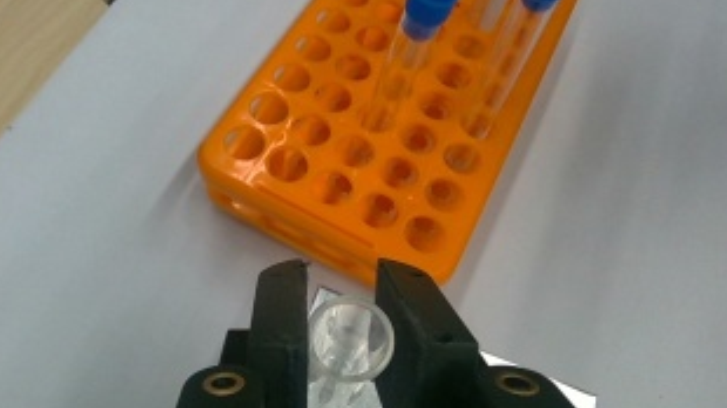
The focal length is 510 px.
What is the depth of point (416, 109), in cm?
24.2
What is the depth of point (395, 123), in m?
0.24
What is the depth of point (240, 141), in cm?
23.5
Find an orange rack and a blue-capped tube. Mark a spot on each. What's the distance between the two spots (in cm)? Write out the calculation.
Orange rack: at (364, 195), depth ≈ 22.2 cm
Blue-capped tube: at (388, 97), depth ≈ 22.7 cm
Offset across the image ≈ 4.6 cm
Depth offset = 22.7 − 22.2 = 0.5 cm
Distance = √(offset across the image² + depth offset²) = √(4.6² + 0.5²) = 4.6 cm
